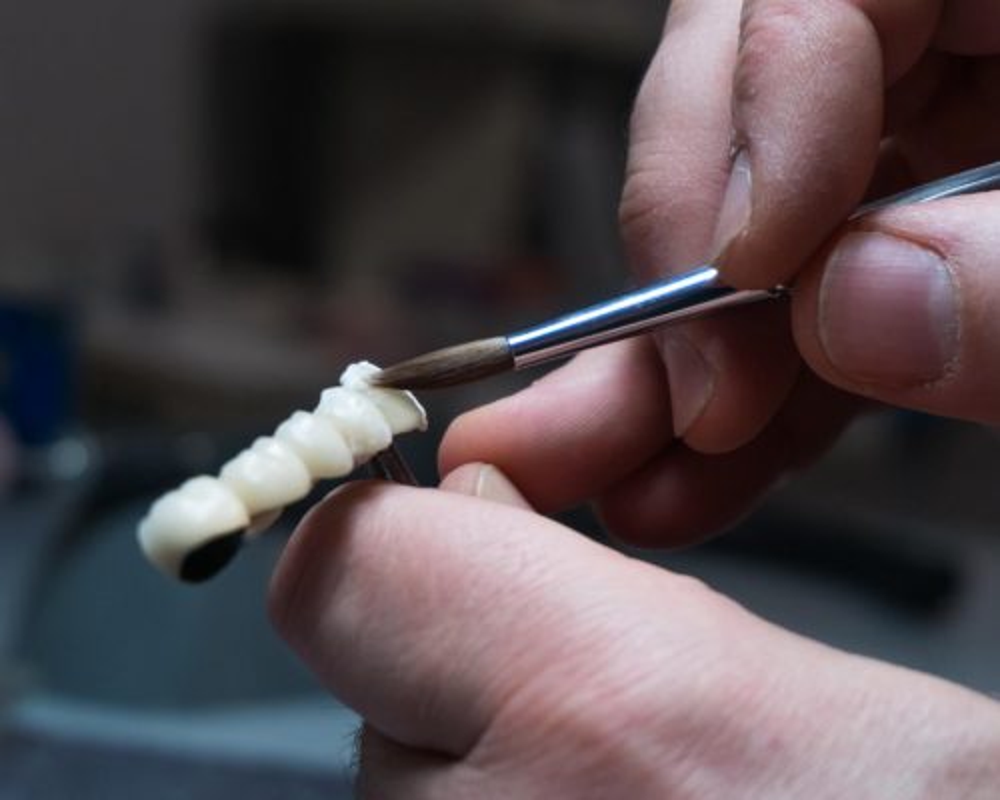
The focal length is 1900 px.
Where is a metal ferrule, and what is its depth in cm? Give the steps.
Pixel: (631, 317)
Edge pixels: (511, 351), (779, 291)
Size in pixels = √((779 - 511)² + (351 - 291)²) = 275 px
Real size ≈ 2.8 cm
Distance from the camera = focal length × real size / size in pixels = 1900 × 2.8 / 275 = 19.3 cm
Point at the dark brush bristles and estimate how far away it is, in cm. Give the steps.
Pixel: (449, 367)
Edge pixels: (373, 383), (511, 355)
Size in pixels = √((511 - 373)² + (383 - 355)²) = 141 px
Real size ≈ 1.4 cm
Distance from the camera = focal length × real size / size in pixels = 1900 × 1.4 / 141 = 18.9 cm
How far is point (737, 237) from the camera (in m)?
0.189
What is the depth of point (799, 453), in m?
0.239
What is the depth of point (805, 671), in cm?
15.8
